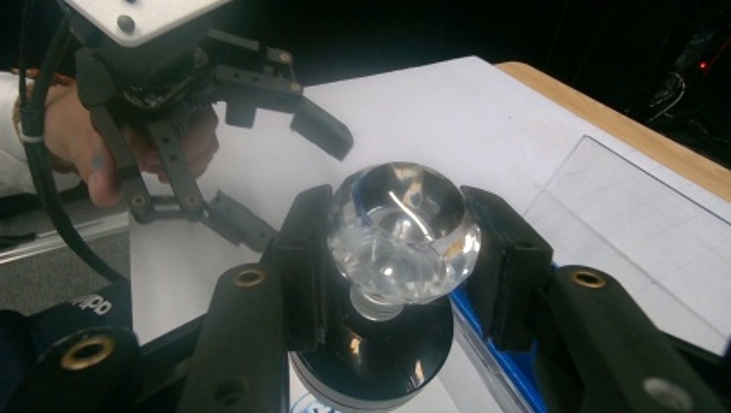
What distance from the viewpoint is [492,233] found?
0.081 metres

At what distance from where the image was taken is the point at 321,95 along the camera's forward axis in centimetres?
47.0

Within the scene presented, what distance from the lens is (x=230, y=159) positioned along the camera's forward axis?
36.6 centimetres

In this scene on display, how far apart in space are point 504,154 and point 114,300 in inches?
15.04

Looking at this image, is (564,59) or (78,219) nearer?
(78,219)

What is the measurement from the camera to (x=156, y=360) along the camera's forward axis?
6.2 centimetres

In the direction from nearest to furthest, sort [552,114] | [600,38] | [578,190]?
[578,190] → [552,114] → [600,38]

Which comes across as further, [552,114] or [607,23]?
[607,23]

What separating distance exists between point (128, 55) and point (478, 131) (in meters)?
0.350

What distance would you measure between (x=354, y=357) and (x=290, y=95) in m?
0.161

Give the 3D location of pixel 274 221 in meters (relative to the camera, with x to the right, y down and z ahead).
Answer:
(-0.074, 0.012, 0.309)

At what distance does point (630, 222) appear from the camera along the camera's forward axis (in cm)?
24.9

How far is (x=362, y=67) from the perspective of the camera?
49.37 inches

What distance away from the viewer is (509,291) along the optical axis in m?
0.076

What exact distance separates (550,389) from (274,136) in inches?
14.66

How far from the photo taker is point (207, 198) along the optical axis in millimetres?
325

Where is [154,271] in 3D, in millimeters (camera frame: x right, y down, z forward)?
(-151, 47, 268)

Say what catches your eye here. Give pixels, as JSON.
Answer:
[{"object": "round stamp", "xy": [400, 233]}]
